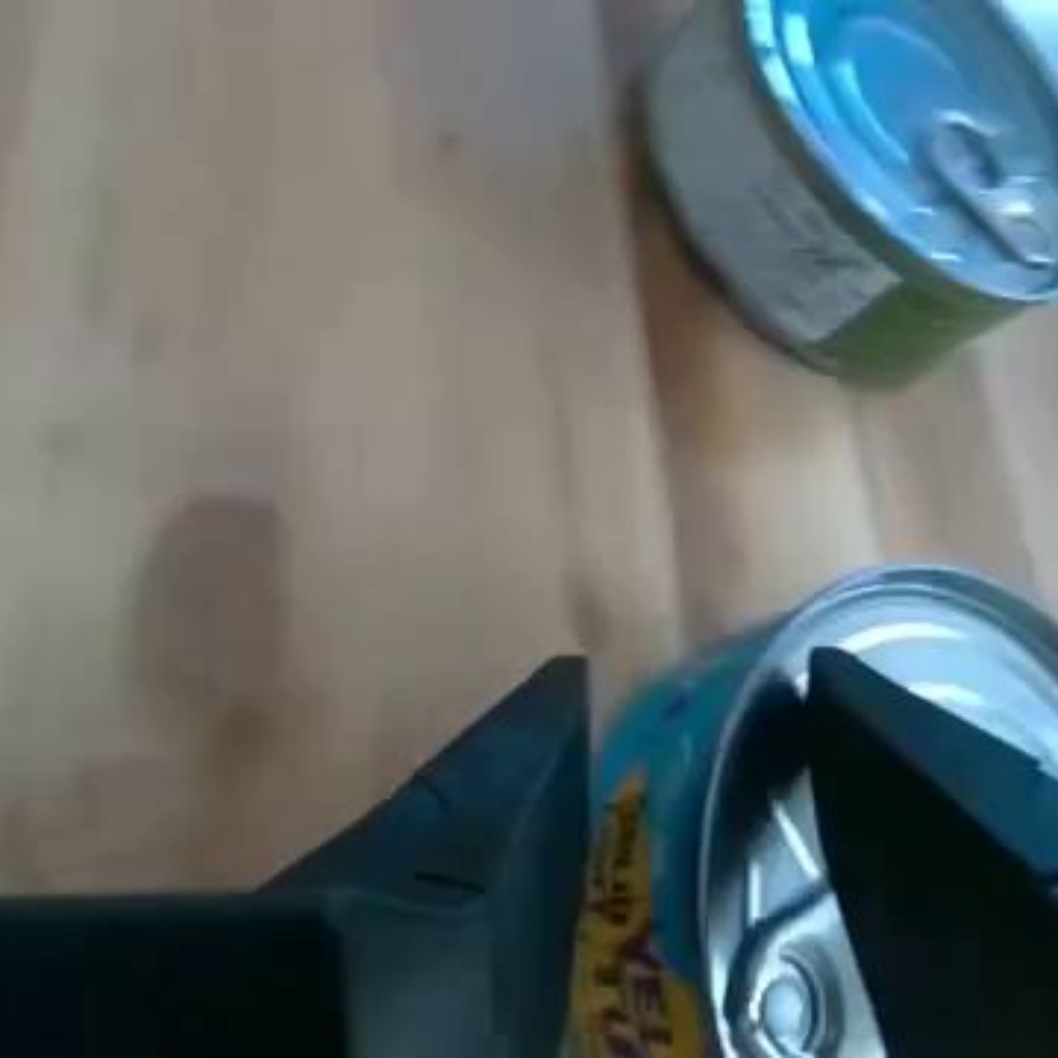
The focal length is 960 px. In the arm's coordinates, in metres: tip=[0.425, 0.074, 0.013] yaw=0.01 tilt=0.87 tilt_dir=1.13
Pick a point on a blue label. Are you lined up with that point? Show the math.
Blue label: at (671, 742)
Going straight down, the gripper lands at: (715, 694)
Error right in the image ≈ -0.005 m
Error up in the image ≈ -0.006 m
Image right, in the arm's axes = (cos(yaw), sin(yaw)) = (cos(0.01), sin(0.01)) = (1.000, 0.010)
Image up, in the arm's axes = (-sin(yaw), cos(yaw)) = (-0.010, 1.000)
Move = error right × image right + error up × image up = -0.005 × (1.000, 0.010) + (-0.006) × (-0.010, 1.000) = (-0.005, -0.006) m
New position = tip + move = (0.425, 0.074) + (-0.005, -0.006) = (0.420, 0.068) m
Distance to move = √((-0.005)² + (-0.006)²) = 0.008 m
Lined up (within 0.02 m)? 0.008 < 0.02, so yes
